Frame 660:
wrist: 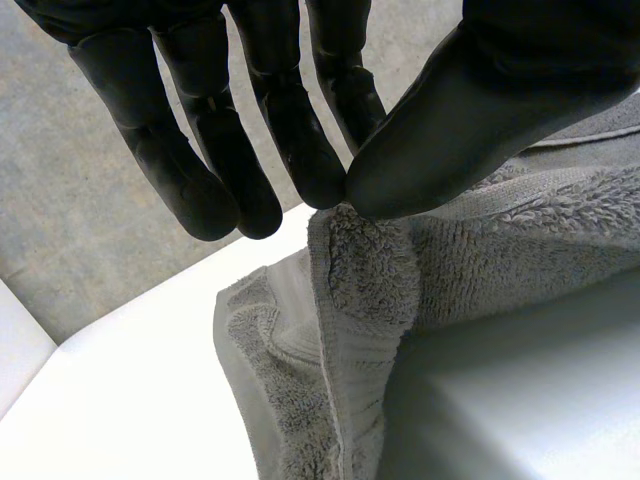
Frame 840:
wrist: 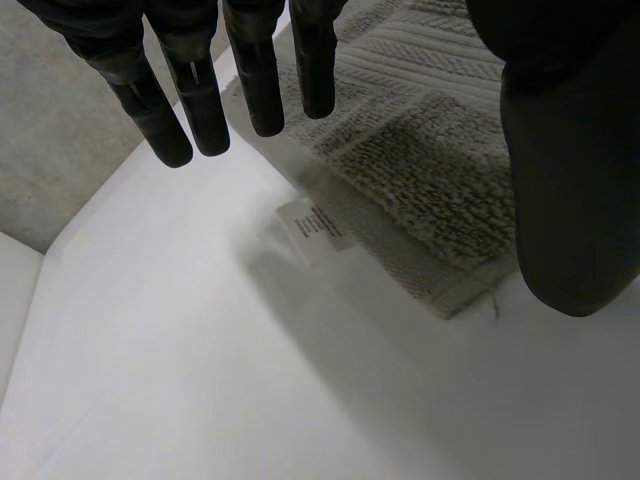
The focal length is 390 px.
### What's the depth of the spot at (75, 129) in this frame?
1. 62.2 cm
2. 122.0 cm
1.

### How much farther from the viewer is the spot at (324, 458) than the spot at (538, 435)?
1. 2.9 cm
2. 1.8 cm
1.

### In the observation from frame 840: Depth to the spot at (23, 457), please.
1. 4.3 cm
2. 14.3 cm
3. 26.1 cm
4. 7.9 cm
3.

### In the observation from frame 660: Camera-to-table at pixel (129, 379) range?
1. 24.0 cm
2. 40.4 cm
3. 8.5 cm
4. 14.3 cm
2.

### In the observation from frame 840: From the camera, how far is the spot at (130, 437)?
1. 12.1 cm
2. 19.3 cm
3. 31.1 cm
2.

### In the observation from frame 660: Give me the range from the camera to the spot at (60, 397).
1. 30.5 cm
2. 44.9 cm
2.

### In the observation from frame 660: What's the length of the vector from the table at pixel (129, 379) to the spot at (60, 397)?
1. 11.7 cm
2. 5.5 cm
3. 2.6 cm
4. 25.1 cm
1.

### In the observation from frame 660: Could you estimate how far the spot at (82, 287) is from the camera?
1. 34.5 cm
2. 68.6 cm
2.

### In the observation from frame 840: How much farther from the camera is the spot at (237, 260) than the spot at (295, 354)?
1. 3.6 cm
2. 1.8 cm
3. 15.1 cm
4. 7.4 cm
4.

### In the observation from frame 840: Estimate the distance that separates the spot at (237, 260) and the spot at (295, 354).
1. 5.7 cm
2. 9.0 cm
2.

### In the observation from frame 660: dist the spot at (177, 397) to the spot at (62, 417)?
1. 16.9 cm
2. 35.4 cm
1.

